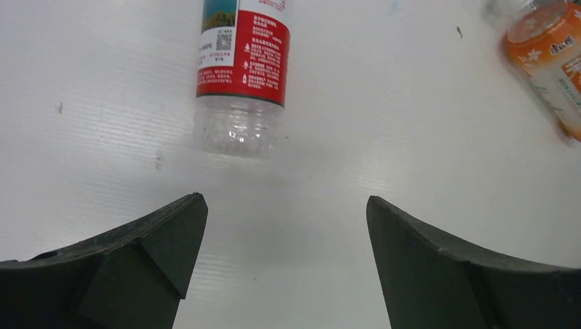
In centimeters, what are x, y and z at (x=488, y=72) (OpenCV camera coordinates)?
(22.1, -10.9, 33.4)

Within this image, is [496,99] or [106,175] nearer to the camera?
[106,175]

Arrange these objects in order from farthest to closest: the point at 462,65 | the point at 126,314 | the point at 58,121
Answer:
1. the point at 462,65
2. the point at 58,121
3. the point at 126,314

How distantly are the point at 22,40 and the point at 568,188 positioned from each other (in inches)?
23.21

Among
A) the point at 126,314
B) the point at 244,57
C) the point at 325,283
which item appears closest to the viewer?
the point at 126,314

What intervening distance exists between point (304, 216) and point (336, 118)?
0.10 metres

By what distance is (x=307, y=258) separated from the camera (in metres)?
0.27

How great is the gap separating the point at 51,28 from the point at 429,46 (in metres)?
0.33

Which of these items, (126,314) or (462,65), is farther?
(462,65)

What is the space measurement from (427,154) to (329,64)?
14.2cm

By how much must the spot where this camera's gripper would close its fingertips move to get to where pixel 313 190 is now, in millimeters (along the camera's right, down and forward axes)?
(22, 4, 123)

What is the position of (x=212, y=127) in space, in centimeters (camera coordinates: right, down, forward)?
(-5.4, -2.6, 19.6)

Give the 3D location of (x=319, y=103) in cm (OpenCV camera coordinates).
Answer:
(2.3, -5.9, 27.0)

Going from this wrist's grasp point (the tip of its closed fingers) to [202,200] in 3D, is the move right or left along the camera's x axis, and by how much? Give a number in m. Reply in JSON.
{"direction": "left", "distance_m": 0.040}

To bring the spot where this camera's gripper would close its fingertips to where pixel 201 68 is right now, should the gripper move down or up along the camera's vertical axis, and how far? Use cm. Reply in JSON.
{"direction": "up", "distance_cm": 8.1}

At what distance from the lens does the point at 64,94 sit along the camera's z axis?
0.680ft

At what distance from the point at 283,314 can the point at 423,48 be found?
11.63 inches

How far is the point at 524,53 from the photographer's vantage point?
0.31 meters

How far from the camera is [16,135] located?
200 millimetres

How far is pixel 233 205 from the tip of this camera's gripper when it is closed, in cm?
11.2

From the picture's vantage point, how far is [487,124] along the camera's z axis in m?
0.34

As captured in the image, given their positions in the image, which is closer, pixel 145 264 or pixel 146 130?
pixel 145 264

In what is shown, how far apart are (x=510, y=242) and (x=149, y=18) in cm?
44.7

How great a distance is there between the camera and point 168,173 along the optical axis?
232 millimetres

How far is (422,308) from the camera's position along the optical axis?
82mm

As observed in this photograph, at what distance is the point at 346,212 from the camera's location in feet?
0.93

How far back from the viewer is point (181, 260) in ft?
0.39
